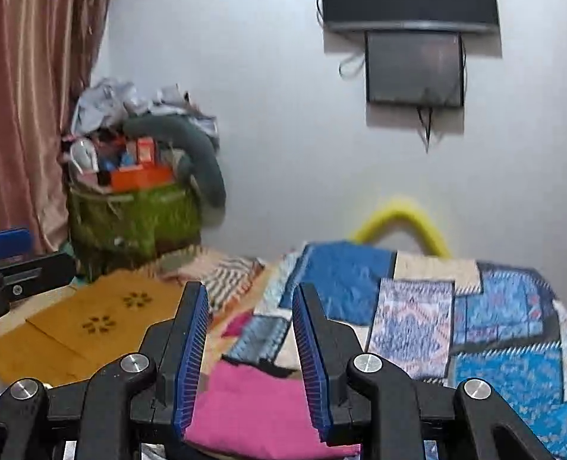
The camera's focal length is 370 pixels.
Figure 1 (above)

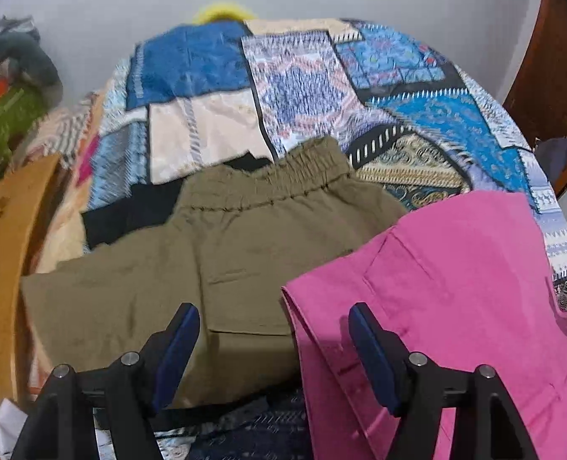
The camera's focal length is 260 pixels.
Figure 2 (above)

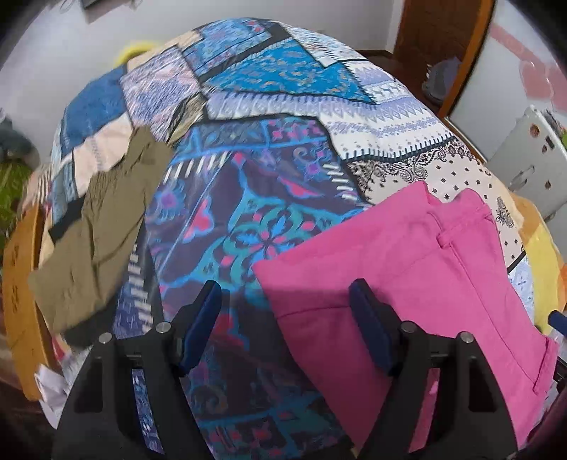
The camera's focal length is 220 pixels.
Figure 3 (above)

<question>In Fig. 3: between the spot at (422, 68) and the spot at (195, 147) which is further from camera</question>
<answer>The spot at (422, 68).</answer>
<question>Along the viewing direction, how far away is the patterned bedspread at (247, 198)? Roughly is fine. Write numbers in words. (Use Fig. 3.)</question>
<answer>Eighteen centimetres.</answer>
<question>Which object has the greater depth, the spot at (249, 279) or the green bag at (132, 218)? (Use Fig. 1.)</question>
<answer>The green bag at (132, 218).</answer>
